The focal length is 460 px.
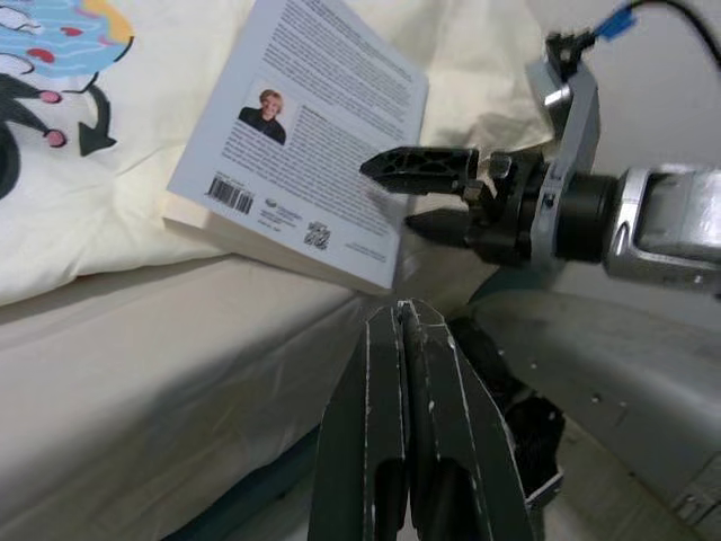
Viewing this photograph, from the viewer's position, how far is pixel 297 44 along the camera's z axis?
31.5 cm

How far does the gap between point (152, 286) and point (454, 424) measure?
22.0 centimetres

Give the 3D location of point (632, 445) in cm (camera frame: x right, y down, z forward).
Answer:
(15.6, 10.2, 27.1)

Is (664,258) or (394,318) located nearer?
(394,318)

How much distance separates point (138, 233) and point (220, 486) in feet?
0.60

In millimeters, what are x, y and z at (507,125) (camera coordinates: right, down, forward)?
(113, -117, 370)

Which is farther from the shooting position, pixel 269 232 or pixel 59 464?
pixel 269 232

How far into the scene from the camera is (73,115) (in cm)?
26.3

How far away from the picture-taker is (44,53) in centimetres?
27.8

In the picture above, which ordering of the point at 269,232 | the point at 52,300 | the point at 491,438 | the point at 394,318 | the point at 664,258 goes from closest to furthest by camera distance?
the point at 491,438, the point at 394,318, the point at 664,258, the point at 52,300, the point at 269,232

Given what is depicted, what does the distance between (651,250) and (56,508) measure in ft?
0.94

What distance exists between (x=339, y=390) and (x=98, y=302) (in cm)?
20.6

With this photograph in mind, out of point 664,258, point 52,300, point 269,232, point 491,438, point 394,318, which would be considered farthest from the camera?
point 269,232

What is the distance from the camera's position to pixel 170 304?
0.25m

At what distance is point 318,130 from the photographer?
0.31 metres

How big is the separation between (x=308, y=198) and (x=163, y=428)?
0.500 feet

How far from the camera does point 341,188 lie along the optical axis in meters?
0.30

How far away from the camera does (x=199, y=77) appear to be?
304 mm

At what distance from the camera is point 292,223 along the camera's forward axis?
0.28m

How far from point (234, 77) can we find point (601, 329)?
0.28m

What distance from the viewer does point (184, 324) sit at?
0.25m

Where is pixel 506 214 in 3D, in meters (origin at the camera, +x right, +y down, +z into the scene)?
(0.070, -0.028, 0.232)

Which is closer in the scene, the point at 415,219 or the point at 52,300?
the point at 52,300
